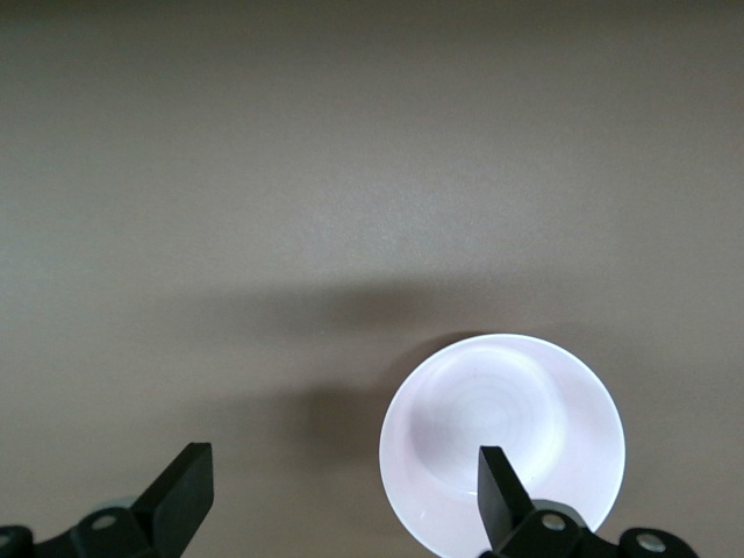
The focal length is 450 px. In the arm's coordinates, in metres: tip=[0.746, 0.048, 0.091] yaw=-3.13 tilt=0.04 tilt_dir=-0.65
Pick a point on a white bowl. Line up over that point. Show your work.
White bowl: at (517, 394)
Spot straight below the gripper: (363, 377)
Offset right in the picture ≈ 0.090 m
Offset up in the picture ≈ -0.011 m
Picture right, in the arm's axes = (cos(yaw), sin(yaw)) = (cos(-3.13), sin(-3.13)) = (-1.000, -0.012)
Picture up, in the arm's axes = (-sin(yaw), cos(yaw)) = (0.012, -1.000)
Move = offset right × picture right + offset up × picture up = 0.090 × (-1.000, -0.012) + (-0.011) × (0.012, -1.000) = (-0.090, 0.010) m
Goal = tip + move = (0.746, 0.048) + (-0.090, 0.010) = (0.656, 0.058) m
Distance to move = √((-0.090)² + 0.010²) = 0.091 m
Lined up already (within 0.02 m)? 0.091 ≥ 0.02, so no
